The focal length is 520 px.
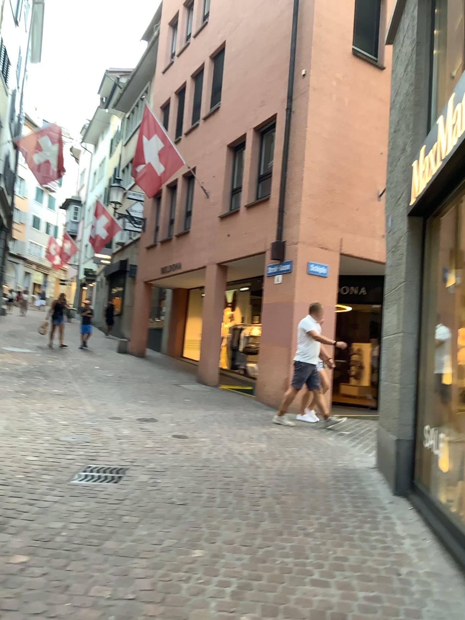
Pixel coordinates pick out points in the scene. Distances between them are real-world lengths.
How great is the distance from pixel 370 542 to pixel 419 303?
2086 millimetres

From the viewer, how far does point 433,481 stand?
156 inches

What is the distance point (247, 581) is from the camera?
8.54 feet

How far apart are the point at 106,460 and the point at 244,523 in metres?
1.69

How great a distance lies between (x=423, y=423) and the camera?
4324 mm

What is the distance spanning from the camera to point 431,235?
14.8ft

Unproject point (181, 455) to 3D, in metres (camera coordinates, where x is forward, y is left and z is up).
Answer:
(4.87, 0.47, -1.43)

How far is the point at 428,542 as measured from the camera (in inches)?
125

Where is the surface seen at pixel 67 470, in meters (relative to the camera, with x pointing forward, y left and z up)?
(4.22, 1.34, -1.36)

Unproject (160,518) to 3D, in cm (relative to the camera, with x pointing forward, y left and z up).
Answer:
(334, 46, -139)

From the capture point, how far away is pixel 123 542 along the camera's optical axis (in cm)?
295

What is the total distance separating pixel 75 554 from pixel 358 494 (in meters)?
2.30

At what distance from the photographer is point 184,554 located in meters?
2.85

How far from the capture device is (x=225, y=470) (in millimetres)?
4520

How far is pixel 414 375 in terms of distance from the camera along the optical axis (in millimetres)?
4418
